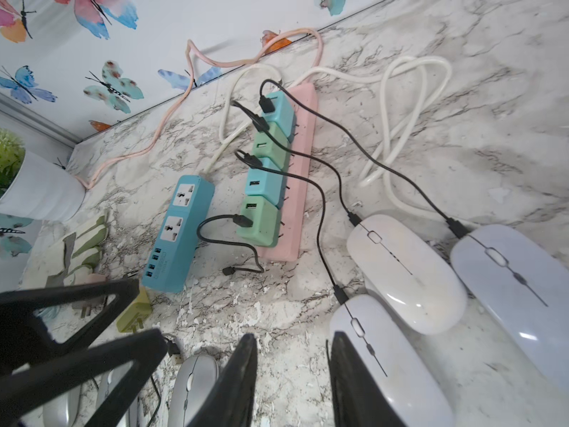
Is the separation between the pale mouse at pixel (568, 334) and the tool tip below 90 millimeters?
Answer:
No.
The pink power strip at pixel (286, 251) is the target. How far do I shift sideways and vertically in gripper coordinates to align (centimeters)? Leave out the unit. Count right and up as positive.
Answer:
[-0.2, -6.1]
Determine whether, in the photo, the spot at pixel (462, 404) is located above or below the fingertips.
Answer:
Below.
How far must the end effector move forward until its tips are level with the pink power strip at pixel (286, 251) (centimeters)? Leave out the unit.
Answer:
14.8
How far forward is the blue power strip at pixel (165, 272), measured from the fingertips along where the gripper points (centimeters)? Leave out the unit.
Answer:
18.5
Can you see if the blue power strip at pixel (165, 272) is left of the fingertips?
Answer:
Yes.
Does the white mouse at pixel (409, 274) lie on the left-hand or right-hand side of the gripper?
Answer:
right
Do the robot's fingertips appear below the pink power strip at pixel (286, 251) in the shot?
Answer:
Yes.
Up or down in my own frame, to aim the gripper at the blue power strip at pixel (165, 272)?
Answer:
down
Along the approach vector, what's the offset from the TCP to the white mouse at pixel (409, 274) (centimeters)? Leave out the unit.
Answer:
9.4
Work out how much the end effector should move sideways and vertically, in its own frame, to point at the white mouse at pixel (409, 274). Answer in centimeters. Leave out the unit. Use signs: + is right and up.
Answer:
[10.1, -4.4]
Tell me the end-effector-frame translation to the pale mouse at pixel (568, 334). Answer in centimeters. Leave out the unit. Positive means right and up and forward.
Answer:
[18.5, -5.0, 4.6]
